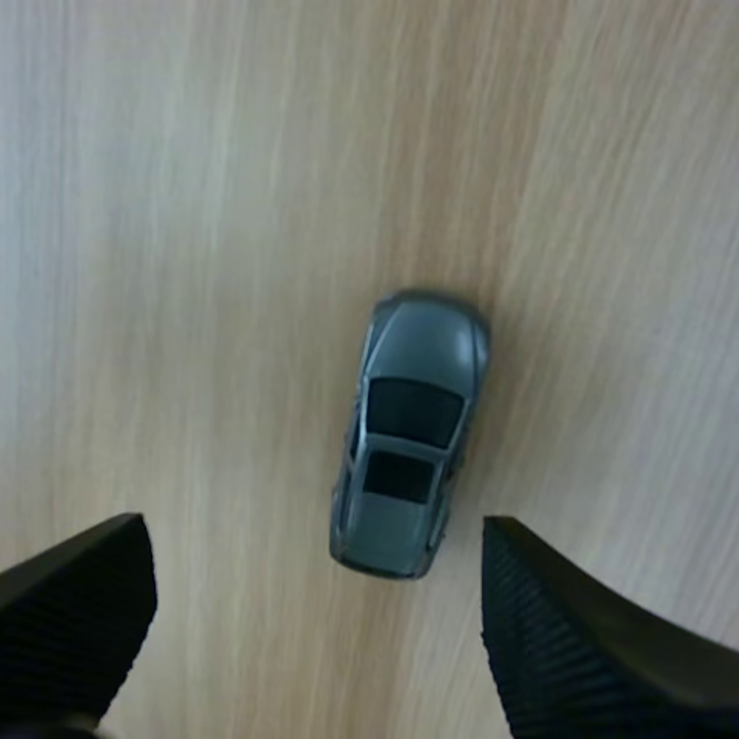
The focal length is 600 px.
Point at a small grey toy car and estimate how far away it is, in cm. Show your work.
Location: (407, 433)
Edge pixels: (377, 574), (439, 295)
Size in pixels = √((439 - 377)² + (574 - 295)²) = 286 px
Real size ≈ 6.4 cm
Depth = focal length × real size / size in pixels = 600 × 6.4 / 286 = 13.4 cm
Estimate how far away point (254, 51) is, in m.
0.13
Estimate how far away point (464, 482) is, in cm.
14.6
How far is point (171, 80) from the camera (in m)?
0.13
